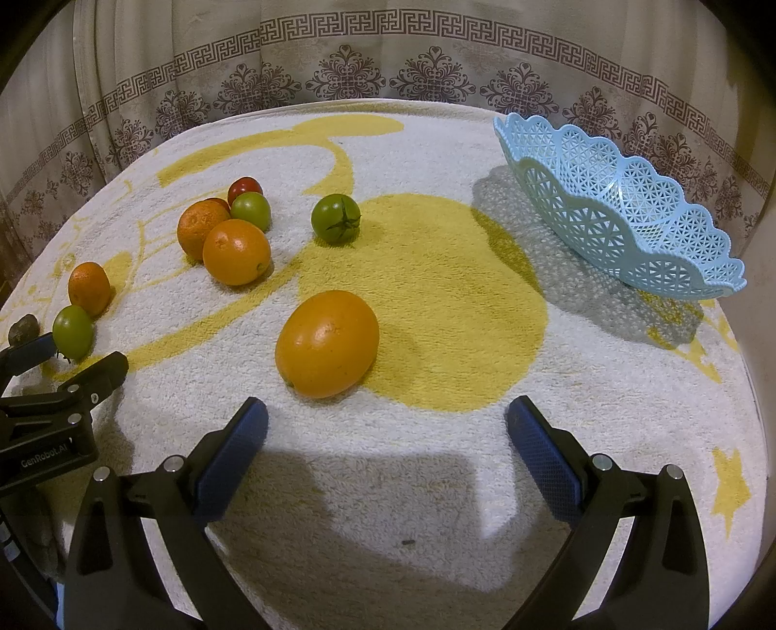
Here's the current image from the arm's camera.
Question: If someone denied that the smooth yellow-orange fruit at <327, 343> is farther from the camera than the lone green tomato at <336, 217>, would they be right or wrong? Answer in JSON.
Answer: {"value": "right"}

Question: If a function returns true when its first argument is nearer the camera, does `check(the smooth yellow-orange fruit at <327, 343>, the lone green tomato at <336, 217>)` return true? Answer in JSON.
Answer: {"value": "yes"}

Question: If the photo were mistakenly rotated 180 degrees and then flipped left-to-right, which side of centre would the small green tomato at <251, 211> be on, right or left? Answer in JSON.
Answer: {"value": "left"}

